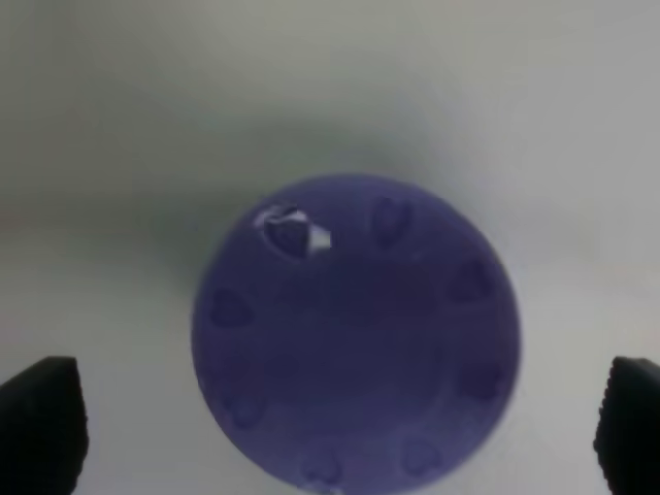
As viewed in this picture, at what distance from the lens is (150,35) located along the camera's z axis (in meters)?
0.19

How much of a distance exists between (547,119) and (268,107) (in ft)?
0.28

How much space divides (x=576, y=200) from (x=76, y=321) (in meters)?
0.16

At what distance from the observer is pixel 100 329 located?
20.3 cm

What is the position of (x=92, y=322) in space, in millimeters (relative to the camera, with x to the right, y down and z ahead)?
(-77, 23, 203)

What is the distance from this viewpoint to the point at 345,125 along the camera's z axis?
193 millimetres

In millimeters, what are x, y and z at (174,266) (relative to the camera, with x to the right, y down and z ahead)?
(-49, 5, 200)

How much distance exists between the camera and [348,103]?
0.19 meters

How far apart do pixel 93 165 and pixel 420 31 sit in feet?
0.36

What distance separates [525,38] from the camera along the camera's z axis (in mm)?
188

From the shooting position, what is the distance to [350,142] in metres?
0.19

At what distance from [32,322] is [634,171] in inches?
7.70

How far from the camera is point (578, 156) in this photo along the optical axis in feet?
0.63

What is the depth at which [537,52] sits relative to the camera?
18.8 cm

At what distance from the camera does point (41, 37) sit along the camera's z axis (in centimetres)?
19.4

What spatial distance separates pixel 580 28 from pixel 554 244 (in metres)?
0.07

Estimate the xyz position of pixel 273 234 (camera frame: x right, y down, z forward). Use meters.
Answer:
(-0.012, -0.004, 0.139)
